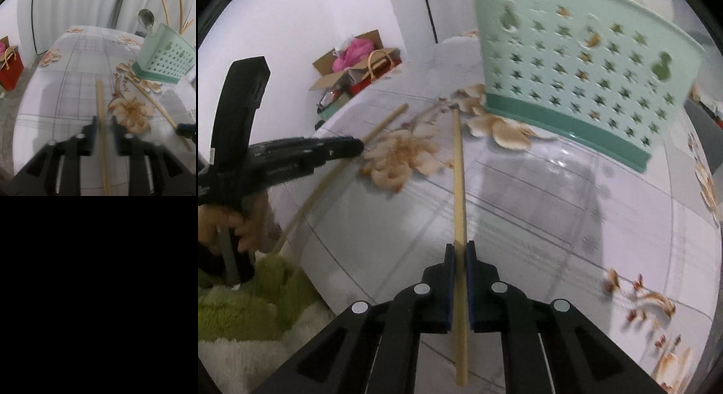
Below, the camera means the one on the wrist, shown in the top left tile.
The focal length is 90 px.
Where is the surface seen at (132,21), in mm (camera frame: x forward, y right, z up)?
(728, 377, 880)

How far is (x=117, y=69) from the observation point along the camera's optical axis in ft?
0.69

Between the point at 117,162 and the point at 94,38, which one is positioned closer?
the point at 117,162

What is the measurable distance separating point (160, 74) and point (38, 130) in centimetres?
28.3

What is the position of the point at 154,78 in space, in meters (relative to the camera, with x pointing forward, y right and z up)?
(0.208, 0.147, 0.050)

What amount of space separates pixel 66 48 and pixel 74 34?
157 millimetres

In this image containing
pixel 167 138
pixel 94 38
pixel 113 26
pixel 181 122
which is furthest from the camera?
pixel 113 26

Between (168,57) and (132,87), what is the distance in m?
0.12

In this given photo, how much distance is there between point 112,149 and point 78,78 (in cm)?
13.6

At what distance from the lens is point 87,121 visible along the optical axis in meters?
0.13

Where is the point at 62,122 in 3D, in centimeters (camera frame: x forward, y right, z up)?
(12.2, -5.1, -3.5)

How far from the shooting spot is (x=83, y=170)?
0.09 meters

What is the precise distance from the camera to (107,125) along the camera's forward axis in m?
0.13

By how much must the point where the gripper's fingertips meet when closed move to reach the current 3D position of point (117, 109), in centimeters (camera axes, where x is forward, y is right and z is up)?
(1.8, 2.2, 1.2)

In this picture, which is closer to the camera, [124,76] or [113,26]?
[124,76]

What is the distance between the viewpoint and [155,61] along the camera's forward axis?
0.541 ft

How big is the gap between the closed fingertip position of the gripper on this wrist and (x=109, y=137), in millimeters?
27

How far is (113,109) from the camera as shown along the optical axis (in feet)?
0.49

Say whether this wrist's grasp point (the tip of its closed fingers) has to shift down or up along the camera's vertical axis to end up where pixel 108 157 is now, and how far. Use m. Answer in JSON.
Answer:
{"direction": "down", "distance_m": 0.047}

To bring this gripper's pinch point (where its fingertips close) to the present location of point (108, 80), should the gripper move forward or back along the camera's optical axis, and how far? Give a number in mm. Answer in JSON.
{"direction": "forward", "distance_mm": 54}

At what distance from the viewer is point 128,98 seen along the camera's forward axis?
0.17m

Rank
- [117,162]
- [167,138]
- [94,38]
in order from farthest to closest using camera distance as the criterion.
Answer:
1. [94,38]
2. [167,138]
3. [117,162]

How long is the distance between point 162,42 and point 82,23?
100.9 cm

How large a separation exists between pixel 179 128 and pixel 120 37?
17.76 inches

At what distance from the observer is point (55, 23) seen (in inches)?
28.12

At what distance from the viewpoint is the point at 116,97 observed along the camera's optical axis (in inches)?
6.42

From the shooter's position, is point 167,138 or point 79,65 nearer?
point 167,138
